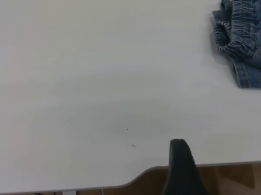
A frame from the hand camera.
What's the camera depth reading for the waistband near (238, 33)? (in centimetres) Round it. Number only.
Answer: 48
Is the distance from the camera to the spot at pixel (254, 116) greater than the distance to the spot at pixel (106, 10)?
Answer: No
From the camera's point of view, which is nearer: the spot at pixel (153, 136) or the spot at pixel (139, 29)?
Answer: spot at pixel (153, 136)
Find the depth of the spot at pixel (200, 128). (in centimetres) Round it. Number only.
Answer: 42
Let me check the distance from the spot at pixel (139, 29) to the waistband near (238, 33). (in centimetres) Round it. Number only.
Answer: 19
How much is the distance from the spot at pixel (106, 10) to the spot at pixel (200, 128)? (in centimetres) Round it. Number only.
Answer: 33
